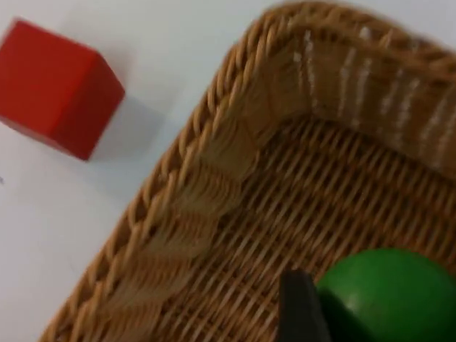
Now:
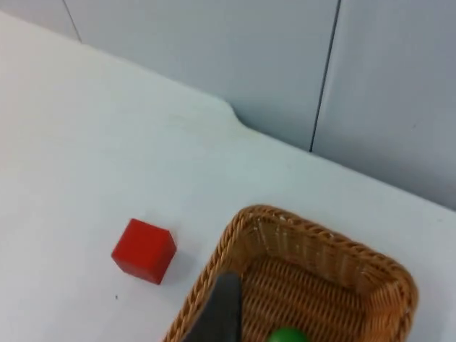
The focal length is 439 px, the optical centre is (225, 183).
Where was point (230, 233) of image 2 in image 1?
[239, 65]
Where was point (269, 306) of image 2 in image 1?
[313, 222]
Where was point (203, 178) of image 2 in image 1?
out of view
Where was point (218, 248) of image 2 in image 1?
[209, 97]
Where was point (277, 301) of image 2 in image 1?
[326, 213]
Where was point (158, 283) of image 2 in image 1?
[84, 158]
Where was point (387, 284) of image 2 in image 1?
out of view
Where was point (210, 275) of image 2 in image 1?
[186, 158]
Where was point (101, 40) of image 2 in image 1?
out of view
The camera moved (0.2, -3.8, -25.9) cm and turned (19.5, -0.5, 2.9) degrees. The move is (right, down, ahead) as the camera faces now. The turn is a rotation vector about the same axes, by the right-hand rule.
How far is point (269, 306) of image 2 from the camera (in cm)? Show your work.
Match in image 1: (313, 222)
Lens distortion: small
Without the rotation = (313, 222) rotated by (-19.5, 0.5, -2.9) degrees = (332, 379)
Parallax in y = 379 − 306 = 73 px
Pixels from centre = 379 − 183 = 196 px
Depth = (focal length × move down − pixels from centre × move ahead) ÷ parallax = (439 × (-3.8) − 196 × (-25.9)) ÷ 73 = (-1668.2 − (-5076.4)) ÷ 73 = 3408.2 ÷ 73 = 46.7 cm
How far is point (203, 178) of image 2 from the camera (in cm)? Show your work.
Match in image 1: out of view, so can't triangulate
Depth ≈ 56.9 cm
